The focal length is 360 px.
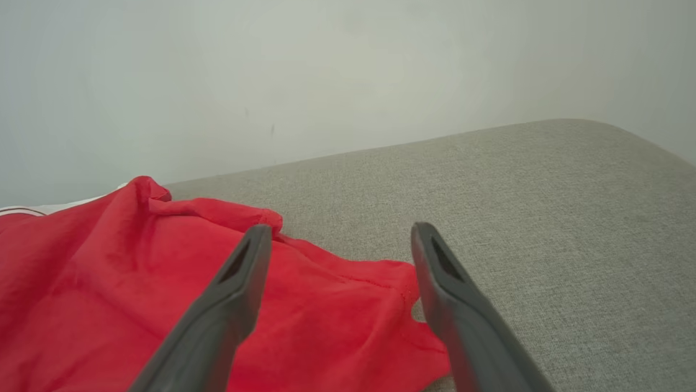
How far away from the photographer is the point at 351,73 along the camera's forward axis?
55.7cm

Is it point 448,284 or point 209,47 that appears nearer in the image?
point 448,284

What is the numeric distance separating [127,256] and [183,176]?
0.40 meters

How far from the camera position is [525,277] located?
0.703 feet

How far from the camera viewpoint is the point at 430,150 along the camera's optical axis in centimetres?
41.8

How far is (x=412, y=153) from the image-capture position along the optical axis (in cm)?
41.7

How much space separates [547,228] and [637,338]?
0.312 ft

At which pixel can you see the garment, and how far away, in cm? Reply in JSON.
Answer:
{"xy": [73, 342], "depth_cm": 22.2}

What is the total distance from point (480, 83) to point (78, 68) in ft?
2.03

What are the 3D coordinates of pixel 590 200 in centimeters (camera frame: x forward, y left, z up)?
(27.3, -19.3, -0.3)

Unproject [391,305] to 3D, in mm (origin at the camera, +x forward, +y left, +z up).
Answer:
(169, -22, -54)

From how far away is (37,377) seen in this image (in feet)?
0.65

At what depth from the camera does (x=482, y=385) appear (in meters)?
0.06

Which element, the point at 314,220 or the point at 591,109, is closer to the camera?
the point at 314,220

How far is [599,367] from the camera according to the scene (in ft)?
0.53

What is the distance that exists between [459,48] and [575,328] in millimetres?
464

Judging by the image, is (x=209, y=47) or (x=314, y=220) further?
(x=209, y=47)

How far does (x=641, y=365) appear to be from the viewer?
0.16 metres
